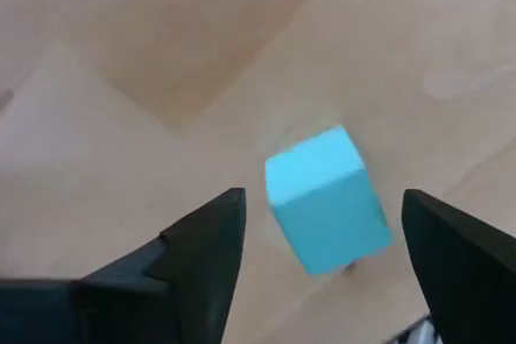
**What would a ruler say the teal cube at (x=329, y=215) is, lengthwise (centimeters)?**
Roughly 4.3 cm

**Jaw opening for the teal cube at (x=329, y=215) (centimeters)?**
Roughly 3.0 cm

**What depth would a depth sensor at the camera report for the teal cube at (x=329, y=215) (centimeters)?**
Roughly 11.2 cm

